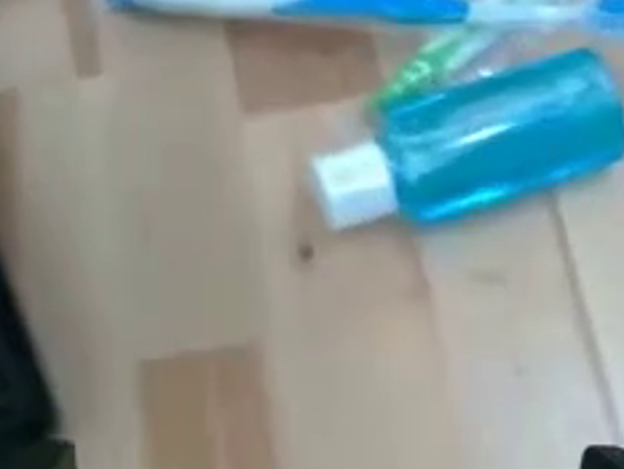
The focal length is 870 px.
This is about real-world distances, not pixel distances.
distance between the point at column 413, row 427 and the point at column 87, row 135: 13.9 cm
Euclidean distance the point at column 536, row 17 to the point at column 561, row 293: 8.5 cm
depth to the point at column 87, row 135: 28.2 cm
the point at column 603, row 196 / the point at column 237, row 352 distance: 12.0 cm
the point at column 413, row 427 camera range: 24.5 cm
